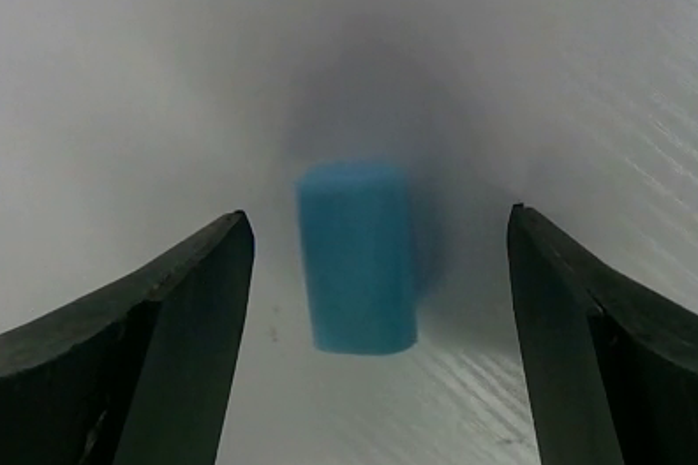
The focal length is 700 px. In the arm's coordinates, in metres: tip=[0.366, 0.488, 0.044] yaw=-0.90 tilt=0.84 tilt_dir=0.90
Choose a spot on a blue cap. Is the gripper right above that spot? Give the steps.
Blue cap: pixel (355, 215)
Going straight down, the gripper lands at: (382, 221)
Error right in the image ≈ -0.005 m
Error up in the image ≈ 0.002 m
Image right, in the arm's axes = (cos(yaw), sin(yaw)) = (cos(-0.90), sin(-0.90)) = (0.622, -0.783)
Image up, in the arm's axes = (-sin(yaw), cos(yaw)) = (0.783, 0.622)
Move = error right × image right + error up × image up = -0.005 × (0.622, -0.783) + 0.002 × (0.783, 0.622) = (-0.002, 0.005) m
Goal = tip + move = (0.366, 0.488) + (-0.002, 0.005) = (0.364, 0.493) m
Distance to move = √((-0.002)² + 0.005²) = 0.005 m
Lined up (within 0.02 m)? 0.005 < 0.02, so yes
